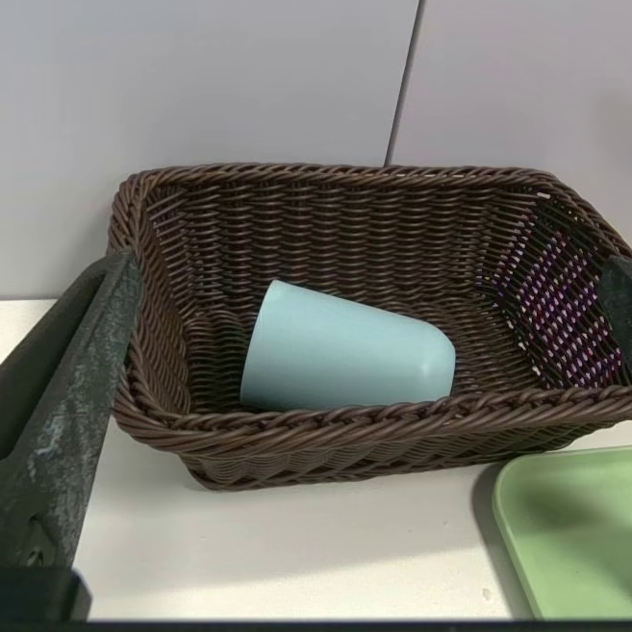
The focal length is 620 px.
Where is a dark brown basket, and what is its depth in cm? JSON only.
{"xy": [468, 246], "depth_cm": 44.5}
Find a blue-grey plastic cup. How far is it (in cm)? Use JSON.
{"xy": [341, 352], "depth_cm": 31.2}
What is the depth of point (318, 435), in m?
0.250
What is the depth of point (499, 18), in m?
0.352
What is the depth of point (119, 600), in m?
0.285
